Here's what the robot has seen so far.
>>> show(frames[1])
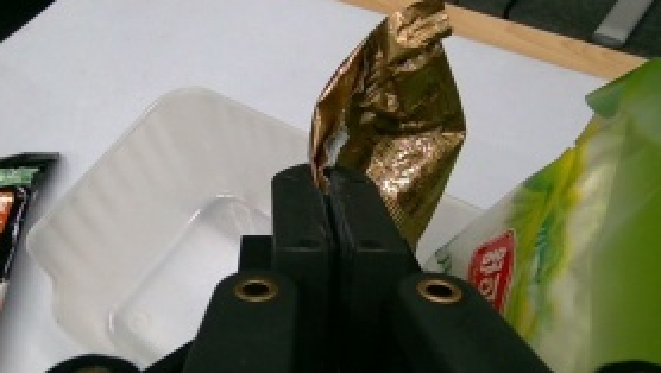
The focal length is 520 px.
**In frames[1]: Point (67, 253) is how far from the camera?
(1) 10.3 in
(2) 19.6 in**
(1)

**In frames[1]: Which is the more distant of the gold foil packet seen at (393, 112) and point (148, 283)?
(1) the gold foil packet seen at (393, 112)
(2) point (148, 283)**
(2)

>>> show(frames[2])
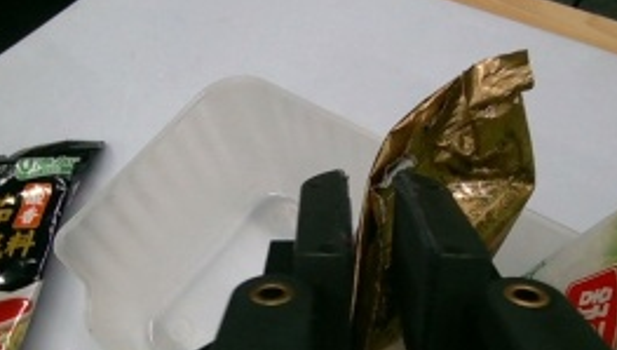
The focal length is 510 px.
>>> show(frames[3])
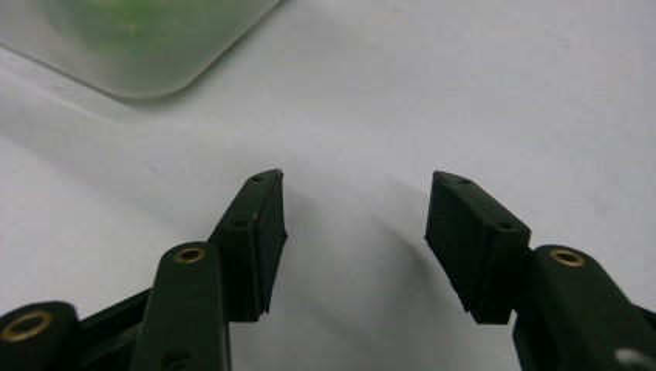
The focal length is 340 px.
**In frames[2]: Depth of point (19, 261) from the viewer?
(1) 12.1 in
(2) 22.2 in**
(1)

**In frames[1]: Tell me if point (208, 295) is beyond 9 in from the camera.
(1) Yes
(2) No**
(1)

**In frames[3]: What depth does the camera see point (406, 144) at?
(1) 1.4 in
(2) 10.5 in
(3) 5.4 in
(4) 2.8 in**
(3)

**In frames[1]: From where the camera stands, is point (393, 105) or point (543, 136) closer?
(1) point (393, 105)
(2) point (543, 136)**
(1)

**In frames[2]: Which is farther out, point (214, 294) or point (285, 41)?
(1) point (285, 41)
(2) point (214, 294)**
(1)

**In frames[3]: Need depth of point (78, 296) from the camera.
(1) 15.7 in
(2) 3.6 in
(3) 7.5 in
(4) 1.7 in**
(2)

